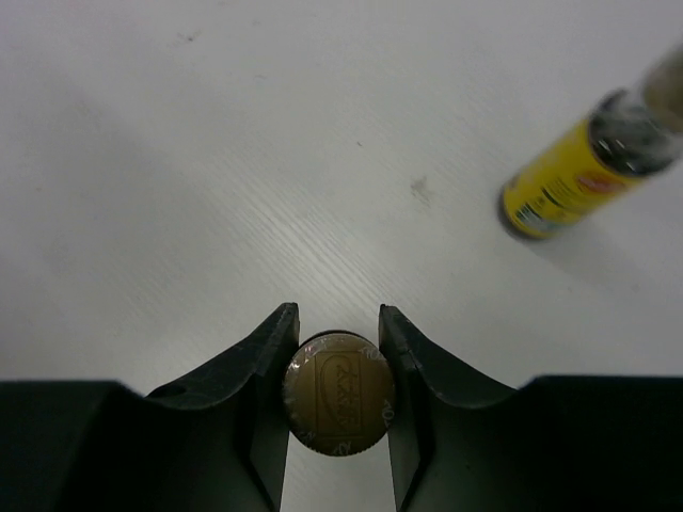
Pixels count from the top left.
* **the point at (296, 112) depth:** 27.6 cm
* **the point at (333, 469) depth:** 23.7 cm
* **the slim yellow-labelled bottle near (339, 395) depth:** 9.7 cm
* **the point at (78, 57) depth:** 28.9 cm
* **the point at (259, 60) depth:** 28.4 cm
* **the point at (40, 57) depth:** 29.0 cm
